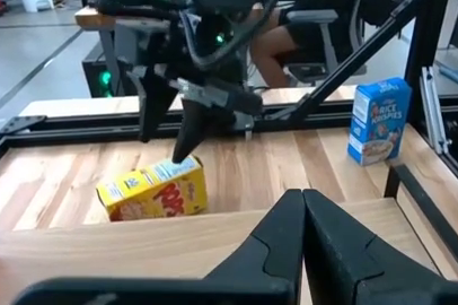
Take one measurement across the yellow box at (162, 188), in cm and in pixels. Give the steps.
Real span ~ 12.2 cm
Endpoints: (99, 197), (204, 183)
Span in pixels = sqrt((204 - 99)**2 + (197 - 183)**2) = 106 px
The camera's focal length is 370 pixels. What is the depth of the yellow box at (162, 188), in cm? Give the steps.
Distance from the camera = focal length * real span / span in pixels = 370 * 12.2 / 106 = 42.6 cm
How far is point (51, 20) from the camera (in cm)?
429.3
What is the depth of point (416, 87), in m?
0.659
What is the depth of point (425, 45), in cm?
62.2
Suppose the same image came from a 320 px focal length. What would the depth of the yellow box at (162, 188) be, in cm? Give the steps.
Distance from the camera = focal length * real span / span in pixels = 320 * 12.2 / 106 = 36.8 cm
